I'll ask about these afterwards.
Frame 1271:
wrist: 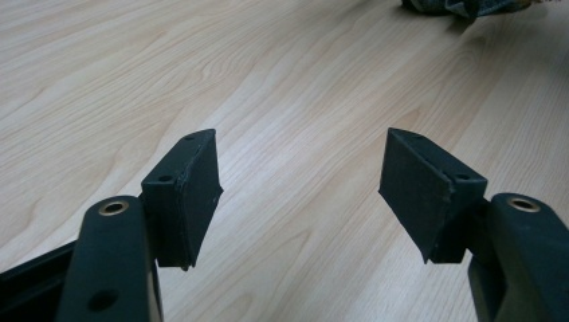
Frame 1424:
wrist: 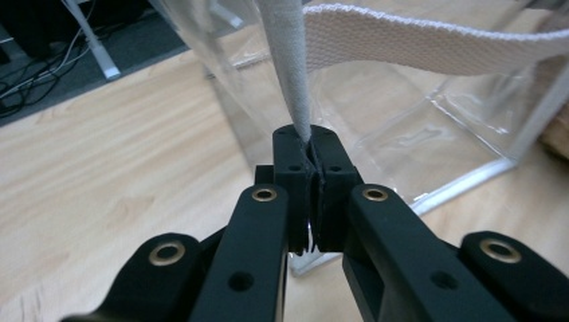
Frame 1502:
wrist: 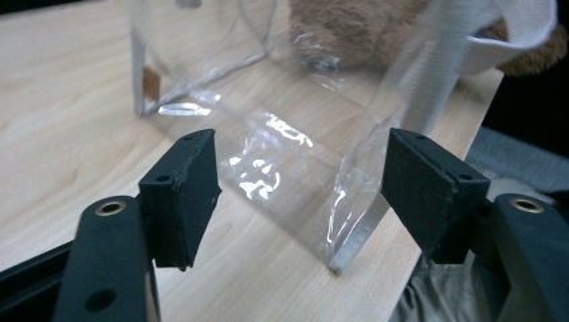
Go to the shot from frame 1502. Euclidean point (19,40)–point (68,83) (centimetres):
13.0
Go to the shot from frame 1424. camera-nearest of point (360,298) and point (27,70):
point (360,298)
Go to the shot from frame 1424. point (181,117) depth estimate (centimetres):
29.7
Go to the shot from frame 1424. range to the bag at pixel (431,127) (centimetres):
27.3
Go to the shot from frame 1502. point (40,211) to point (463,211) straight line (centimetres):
26.5
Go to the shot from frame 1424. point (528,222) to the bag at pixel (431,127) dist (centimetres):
10.6
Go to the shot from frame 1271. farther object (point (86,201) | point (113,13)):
point (113,13)
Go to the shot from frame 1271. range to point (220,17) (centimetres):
30.5
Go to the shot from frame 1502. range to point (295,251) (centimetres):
21.6
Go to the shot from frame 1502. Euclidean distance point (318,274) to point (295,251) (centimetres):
2.3
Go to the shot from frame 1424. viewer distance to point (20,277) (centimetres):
19.9
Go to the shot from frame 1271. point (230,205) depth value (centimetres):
18.1
